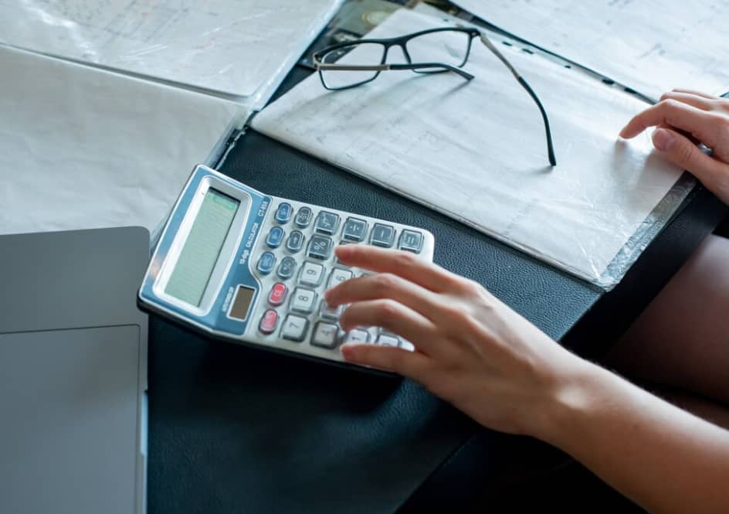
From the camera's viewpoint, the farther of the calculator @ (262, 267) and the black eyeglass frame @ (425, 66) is the black eyeglass frame.
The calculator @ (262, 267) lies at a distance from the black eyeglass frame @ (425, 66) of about 23 cm.
